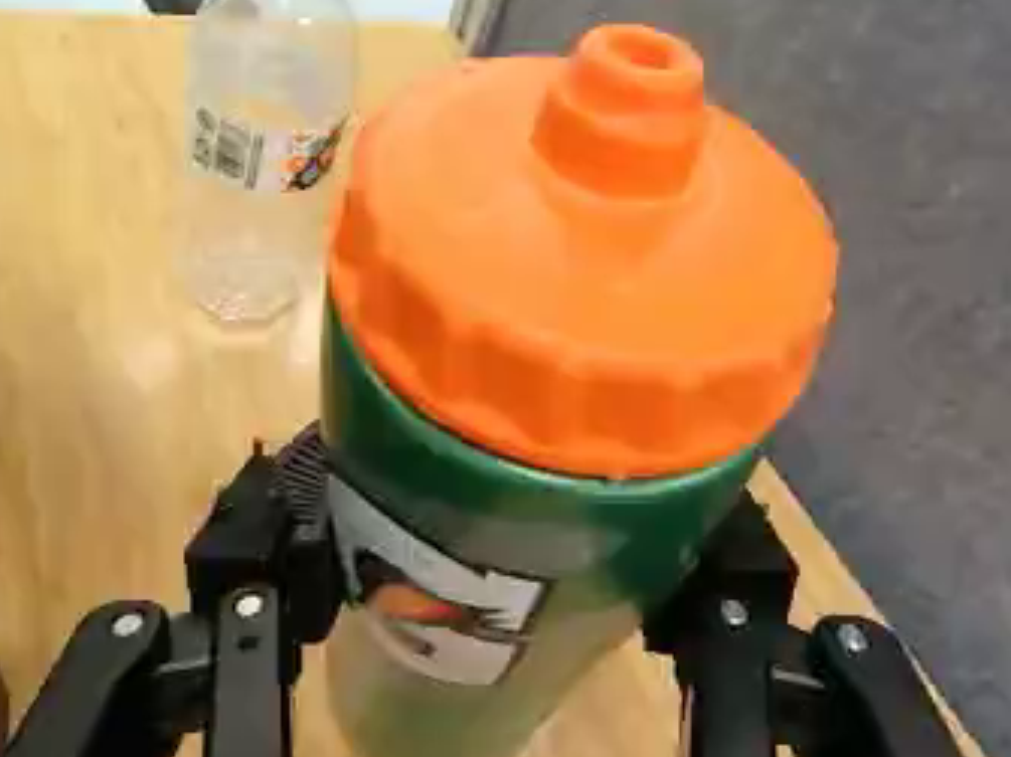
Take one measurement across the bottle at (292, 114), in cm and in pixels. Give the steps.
Physical span ≈ 6.1 cm
Edge pixels: (190, 108), (349, 118)
Span in pixels = √((349 - 190)² + (118 - 108)²) = 159 px
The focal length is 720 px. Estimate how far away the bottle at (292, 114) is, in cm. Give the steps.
Distance from the camera = focal length × physical span / span in pixels = 720 × 6.1 / 159 = 27.6 cm
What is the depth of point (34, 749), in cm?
10.0
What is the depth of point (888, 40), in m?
0.345
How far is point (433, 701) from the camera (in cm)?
13.5
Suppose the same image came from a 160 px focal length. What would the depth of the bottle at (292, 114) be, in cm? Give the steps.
Distance from the camera = focal length × physical span / span in pixels = 160 × 6.1 / 159 = 6.1 cm
